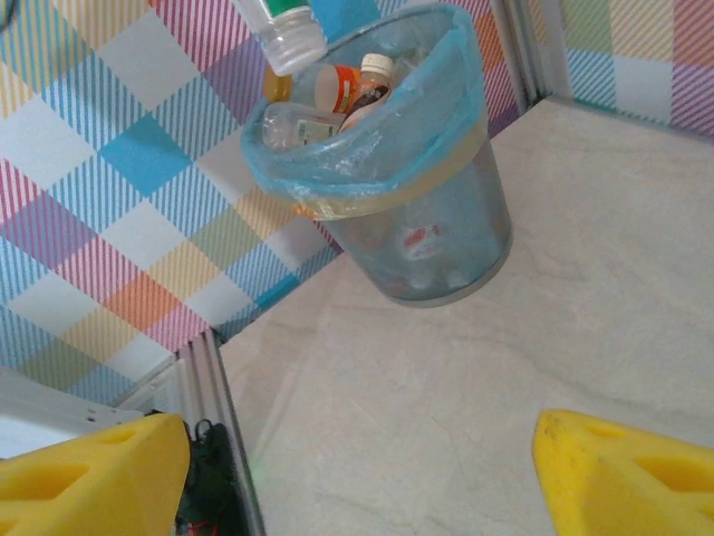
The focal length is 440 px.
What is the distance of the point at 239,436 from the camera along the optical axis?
0.599 metres

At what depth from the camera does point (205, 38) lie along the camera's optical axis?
567 millimetres

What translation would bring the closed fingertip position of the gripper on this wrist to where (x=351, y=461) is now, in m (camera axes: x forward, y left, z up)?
(0.403, 0.001, -0.183)

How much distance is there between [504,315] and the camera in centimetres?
52.2

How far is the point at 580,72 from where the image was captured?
68.3cm

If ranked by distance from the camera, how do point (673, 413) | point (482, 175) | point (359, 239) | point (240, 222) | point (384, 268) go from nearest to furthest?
1. point (673, 413)
2. point (482, 175)
3. point (359, 239)
4. point (384, 268)
5. point (240, 222)

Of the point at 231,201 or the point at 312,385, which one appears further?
the point at 231,201

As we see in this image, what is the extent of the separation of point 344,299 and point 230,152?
279mm

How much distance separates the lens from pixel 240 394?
0.649 m

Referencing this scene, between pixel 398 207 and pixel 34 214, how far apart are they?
50.1cm

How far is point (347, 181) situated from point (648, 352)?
0.334 meters

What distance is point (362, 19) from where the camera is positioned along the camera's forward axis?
0.634 m

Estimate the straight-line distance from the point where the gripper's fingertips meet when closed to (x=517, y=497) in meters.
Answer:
0.379

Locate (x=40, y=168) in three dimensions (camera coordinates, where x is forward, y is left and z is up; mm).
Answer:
(568, 407, 133)

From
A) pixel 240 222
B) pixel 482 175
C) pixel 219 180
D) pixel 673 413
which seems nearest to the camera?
pixel 673 413

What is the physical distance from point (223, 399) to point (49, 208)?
1.188 feet

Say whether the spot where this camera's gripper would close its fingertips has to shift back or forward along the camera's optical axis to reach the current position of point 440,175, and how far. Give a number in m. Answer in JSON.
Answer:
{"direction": "forward", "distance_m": 0.331}

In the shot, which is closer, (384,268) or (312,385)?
(384,268)

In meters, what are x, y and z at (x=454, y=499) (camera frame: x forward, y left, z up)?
(0.419, -0.099, -0.222)

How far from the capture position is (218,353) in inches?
29.19

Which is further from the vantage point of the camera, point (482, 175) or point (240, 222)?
point (240, 222)

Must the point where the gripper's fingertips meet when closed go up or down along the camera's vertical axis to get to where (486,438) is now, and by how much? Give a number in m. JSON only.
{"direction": "down", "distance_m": 0.136}

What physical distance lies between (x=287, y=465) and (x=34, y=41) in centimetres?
58.0

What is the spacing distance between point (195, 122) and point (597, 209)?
0.551m

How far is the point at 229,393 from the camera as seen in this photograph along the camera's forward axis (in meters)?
0.664

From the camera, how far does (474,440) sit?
1.464 feet

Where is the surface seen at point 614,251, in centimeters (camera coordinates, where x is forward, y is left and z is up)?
(50.6, -30.5, 2.1)
